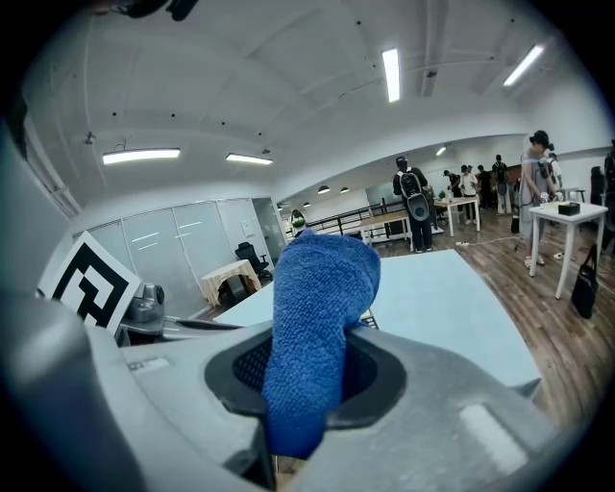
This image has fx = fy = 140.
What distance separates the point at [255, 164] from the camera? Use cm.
Roughly 416.9 centimeters from the viewpoint.

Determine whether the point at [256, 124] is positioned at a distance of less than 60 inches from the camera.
No.

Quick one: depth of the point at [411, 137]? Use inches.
I'd say 98.3 inches.

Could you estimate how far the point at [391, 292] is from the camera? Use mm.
It's roughly 516 millimeters from the lens.

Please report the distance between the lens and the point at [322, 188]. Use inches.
The depth is 206.9 inches.

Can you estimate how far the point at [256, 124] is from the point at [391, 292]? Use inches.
Somewhere around 157.8 inches.

